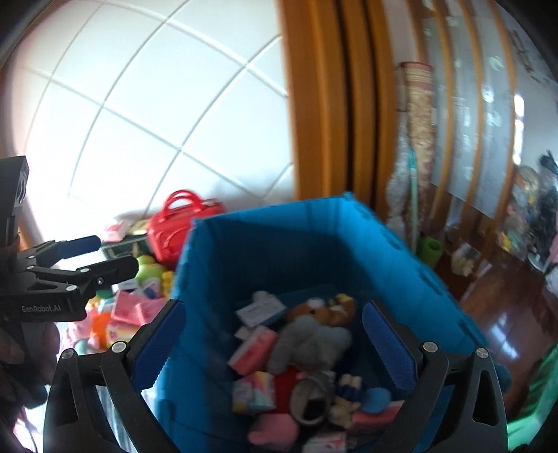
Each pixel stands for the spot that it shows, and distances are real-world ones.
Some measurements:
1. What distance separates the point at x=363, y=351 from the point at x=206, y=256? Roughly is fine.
44 centimeters
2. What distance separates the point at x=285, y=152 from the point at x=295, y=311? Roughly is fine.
67 centimeters
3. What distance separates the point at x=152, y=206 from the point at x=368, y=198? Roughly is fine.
99 centimeters
